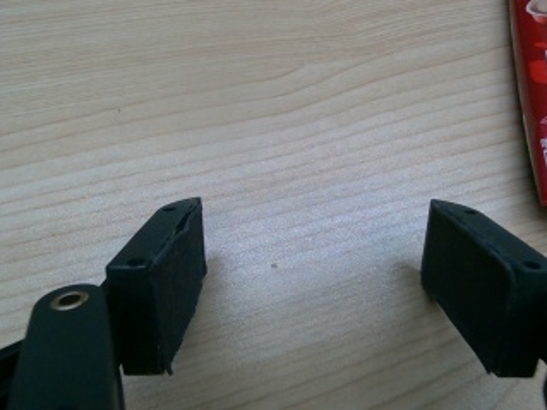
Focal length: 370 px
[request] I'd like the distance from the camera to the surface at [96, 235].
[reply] Close to 12cm.
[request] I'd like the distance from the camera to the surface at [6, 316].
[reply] Close to 10cm.
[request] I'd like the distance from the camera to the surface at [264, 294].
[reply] Close to 11cm.
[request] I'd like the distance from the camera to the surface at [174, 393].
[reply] Close to 10cm.
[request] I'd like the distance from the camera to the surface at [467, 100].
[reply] Close to 14cm.
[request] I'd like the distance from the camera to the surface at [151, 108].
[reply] Close to 14cm.
